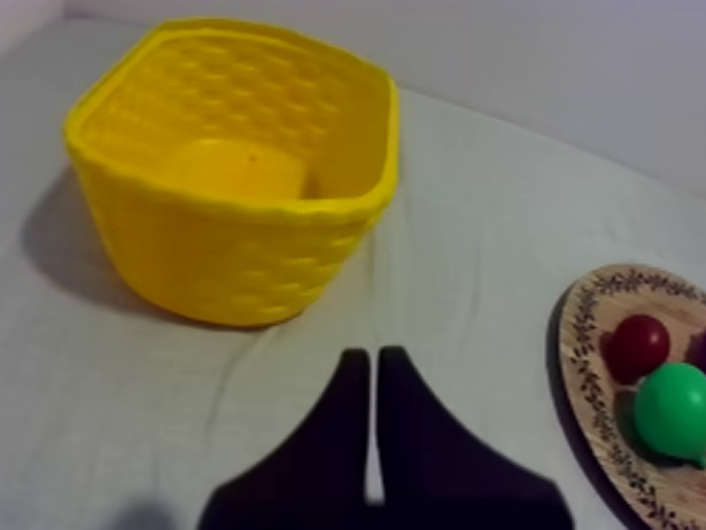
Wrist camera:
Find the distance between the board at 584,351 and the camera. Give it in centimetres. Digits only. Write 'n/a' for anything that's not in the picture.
39.6

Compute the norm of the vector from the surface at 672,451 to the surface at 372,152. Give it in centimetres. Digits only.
30.0

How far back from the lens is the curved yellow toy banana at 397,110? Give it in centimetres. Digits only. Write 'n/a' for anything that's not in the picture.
n/a

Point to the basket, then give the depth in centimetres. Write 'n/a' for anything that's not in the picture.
238,171, 43.1 cm

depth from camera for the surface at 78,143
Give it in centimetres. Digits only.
25.4

